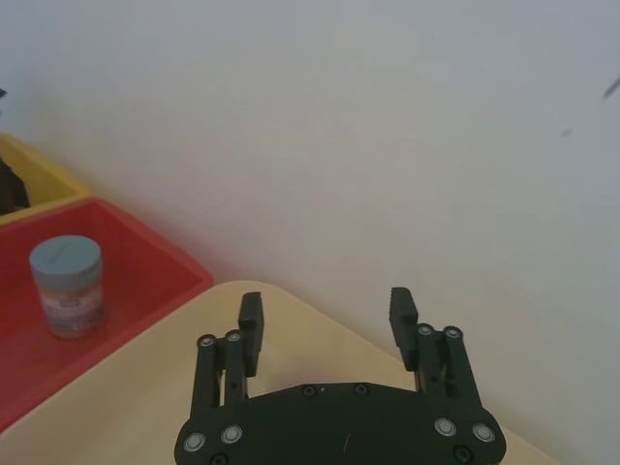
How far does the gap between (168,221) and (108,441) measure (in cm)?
21.9

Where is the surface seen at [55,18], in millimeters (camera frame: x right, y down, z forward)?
(-261, -217, 385)

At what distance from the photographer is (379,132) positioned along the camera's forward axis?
0.267m

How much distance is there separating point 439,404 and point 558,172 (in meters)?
0.178

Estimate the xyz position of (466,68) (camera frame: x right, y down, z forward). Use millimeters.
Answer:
(93, -99, 228)

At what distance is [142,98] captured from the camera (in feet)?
1.209

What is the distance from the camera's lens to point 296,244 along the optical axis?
1.113 ft

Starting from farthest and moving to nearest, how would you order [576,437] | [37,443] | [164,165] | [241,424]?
1. [164,165]
2. [576,437]
3. [37,443]
4. [241,424]

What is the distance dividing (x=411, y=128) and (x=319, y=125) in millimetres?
70

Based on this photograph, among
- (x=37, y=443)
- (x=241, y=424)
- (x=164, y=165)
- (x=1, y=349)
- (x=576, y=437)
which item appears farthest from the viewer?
(x=164, y=165)

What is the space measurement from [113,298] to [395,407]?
34.4 centimetres

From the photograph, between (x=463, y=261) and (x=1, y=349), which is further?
(x=1, y=349)

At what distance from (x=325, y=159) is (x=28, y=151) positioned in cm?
36.3

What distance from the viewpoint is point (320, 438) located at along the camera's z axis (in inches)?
3.90

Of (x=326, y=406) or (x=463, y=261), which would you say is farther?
(x=463, y=261)

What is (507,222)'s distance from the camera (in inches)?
9.66

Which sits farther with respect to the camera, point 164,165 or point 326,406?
point 164,165

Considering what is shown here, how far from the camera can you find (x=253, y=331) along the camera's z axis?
6.03 inches

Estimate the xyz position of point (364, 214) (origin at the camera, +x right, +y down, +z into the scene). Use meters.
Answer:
(0.041, -0.013, 0.295)

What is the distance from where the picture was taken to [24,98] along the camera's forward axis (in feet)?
1.518

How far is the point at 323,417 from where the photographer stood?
4.14 inches

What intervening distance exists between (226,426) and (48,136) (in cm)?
50.3

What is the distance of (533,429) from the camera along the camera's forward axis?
0.282 m
